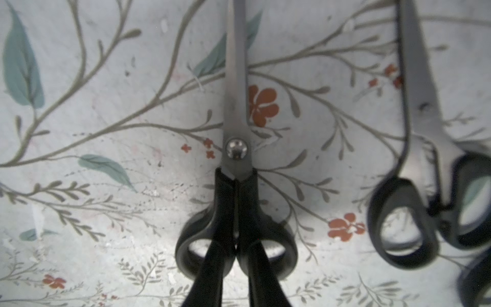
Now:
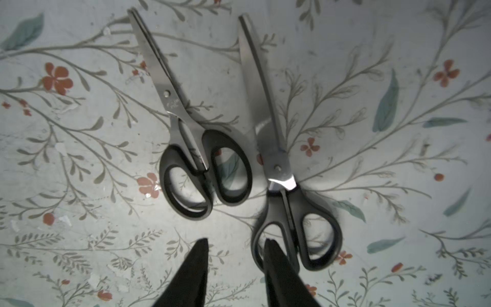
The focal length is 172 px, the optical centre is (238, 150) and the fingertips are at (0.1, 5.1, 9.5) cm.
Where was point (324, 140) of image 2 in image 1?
out of view
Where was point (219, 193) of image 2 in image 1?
[454, 234]
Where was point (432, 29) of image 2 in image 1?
out of view
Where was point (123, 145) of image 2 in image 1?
[324, 182]
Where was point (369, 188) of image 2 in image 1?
out of view
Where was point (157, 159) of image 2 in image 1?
[364, 196]
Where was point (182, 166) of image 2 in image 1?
[413, 206]
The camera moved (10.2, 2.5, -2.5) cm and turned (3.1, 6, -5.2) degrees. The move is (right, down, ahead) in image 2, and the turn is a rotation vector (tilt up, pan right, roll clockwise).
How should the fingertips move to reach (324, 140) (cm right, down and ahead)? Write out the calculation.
Match in image 1: out of view, so can't triangulate
Depth ≈ 11.3 cm
Right of the camera = (x - centre x) · depth / focal length = (324 - 238) · 11.3 / 172 = 5.7 cm
Down from the camera = (y - centre y) · depth / focal length = (140 - 150) · 11.3 / 172 = -0.7 cm
From the fingertips = (right, down, depth) - fingertips = (5.7, -0.7, 11.3) - (0.1, 5.1, 9.5) = (5.6, -5.8, 1.8) cm
If I closed now, would that point be between the fingertips? no
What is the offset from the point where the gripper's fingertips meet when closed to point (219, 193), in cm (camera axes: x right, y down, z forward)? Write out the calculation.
Match in image 1: (454, 234)
Lens distortion: small
Without the rotation = (454, 234) rotated by (-3.1, -6, 5.2) degrees = (410, 253)
Parallax in x = 410 - 219 = 191 px
Pixels from centre = 410 - 238 = 172 px
Depth = (focal length · move right - pixels from centre · move ahead) / parallax = (172 · 10.2 - 172 · (-2.5)) / 191 = (1754.4 - (-430)) / 191 = 2184.4 / 191 = 11.4 cm
Right of the camera ≈ -1.2 cm
Down from the camera ≈ 2.6 cm
From the fingertips = (right, down, depth) - fingertips = (-1.2, 2.6, 11.4) - (0.1, 5.1, 9.5) = (-1.3, -2.5, 1.9) cm
If I closed now, would that point be between the fingertips? no
